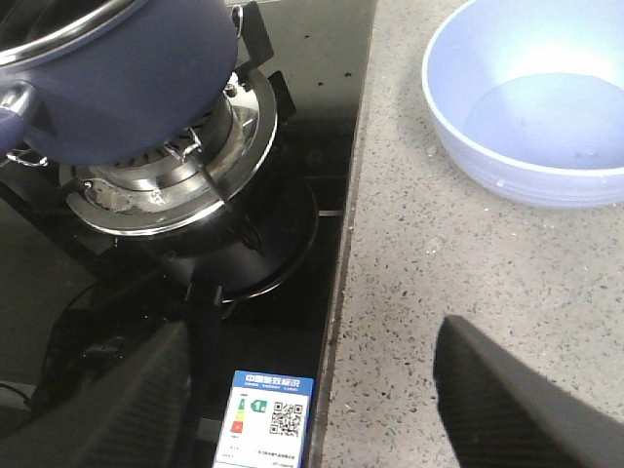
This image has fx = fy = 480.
Operator: Which object lies further away from the lens, the spot at (191, 214) or the spot at (581, 286)?
Robot: The spot at (191, 214).
Operator: The spot at (143, 433) closer than 7 cm to the lens?
Robot: No.
Operator: Please estimate how far the spot at (300, 369) lies from the spot at (421, 51). Give it in centimeters. Round it.
Robot: Around 26 cm.
Operator: For my depth test, please say which of the spot at (421, 51) and the spot at (300, 369) is the farther object.
Robot: The spot at (421, 51).
Operator: Range to the spot at (557, 272)? Give it in centimeters. Round it.
Robot: Around 26 cm.
